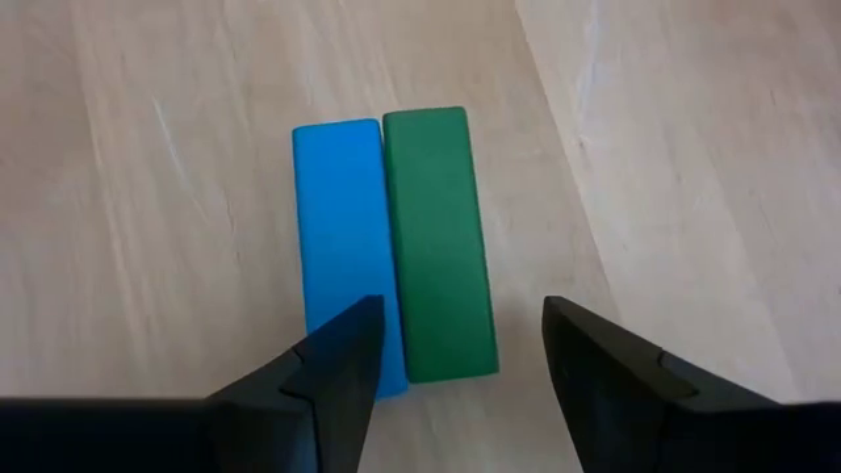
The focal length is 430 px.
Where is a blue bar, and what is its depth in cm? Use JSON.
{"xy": [344, 250], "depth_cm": 10.5}
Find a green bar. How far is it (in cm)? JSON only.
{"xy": [440, 243], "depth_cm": 10.6}
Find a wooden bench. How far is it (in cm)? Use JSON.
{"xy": [683, 158], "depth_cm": 13.4}
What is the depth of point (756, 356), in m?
0.127
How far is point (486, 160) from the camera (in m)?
0.130
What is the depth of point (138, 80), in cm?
12.7
